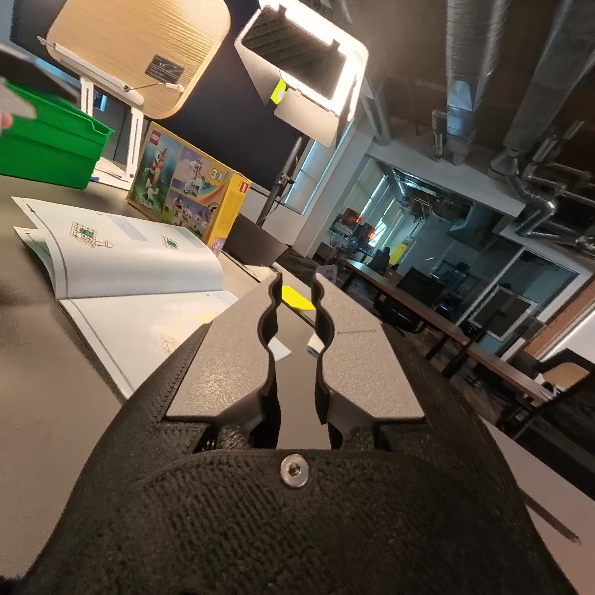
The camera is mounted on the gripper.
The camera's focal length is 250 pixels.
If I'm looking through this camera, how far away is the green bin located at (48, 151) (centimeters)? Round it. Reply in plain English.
In camera coordinates, the green bin located at (48, 151) has a depth of 33 cm.
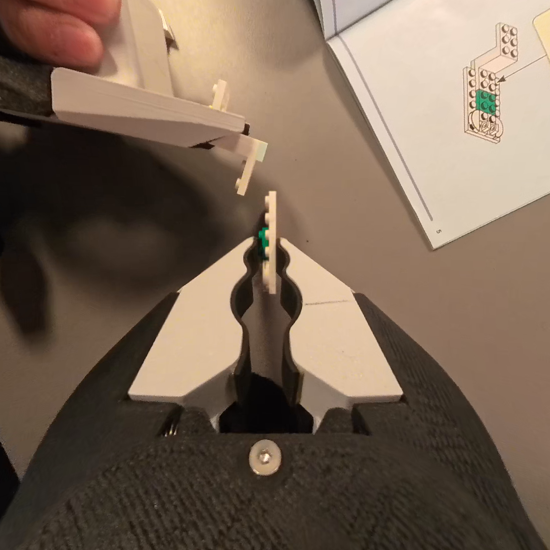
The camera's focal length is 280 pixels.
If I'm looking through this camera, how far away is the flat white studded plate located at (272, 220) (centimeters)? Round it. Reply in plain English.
In camera coordinates, the flat white studded plate located at (272, 220) has a depth of 13 cm.
